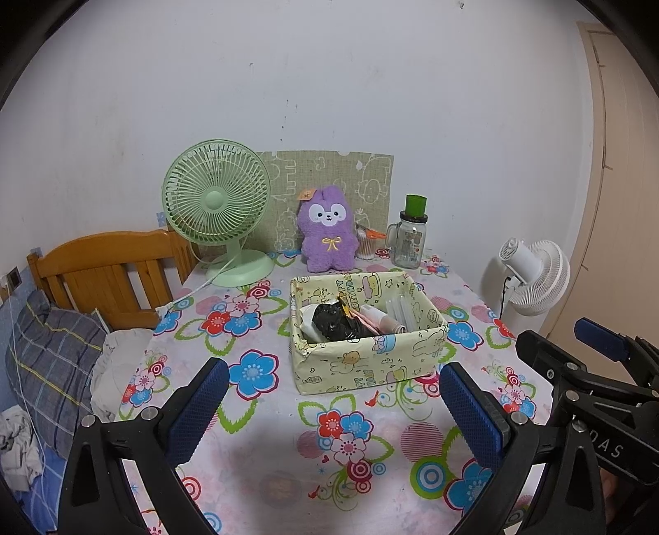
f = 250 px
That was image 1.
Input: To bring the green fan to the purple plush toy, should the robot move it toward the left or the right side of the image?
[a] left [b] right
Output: [b] right
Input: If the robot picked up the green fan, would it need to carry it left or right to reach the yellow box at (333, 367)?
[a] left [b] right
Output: [b] right
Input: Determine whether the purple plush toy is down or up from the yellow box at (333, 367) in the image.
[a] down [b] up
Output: [b] up
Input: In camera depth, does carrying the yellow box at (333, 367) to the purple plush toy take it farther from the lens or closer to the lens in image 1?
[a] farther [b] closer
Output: [a] farther
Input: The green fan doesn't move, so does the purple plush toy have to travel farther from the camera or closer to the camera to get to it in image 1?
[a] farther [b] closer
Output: [b] closer
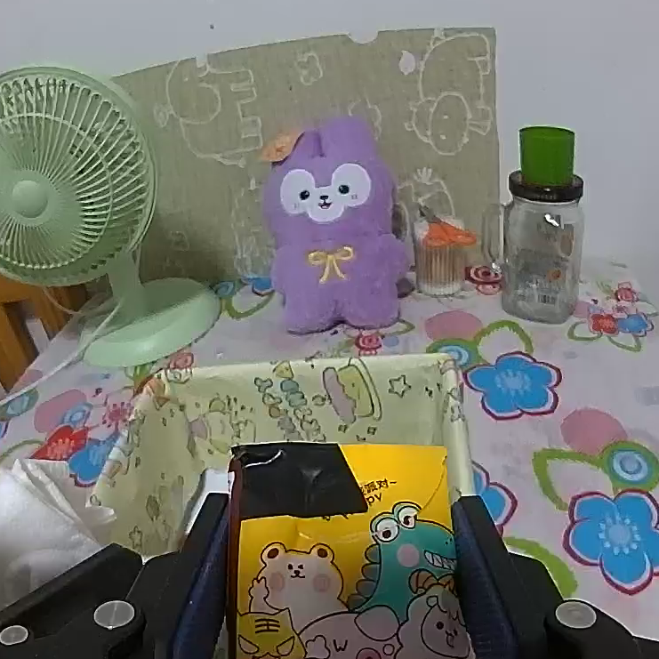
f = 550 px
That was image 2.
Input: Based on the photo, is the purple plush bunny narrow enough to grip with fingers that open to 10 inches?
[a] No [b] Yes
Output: [b] Yes
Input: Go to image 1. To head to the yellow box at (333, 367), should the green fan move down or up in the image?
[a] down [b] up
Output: [a] down
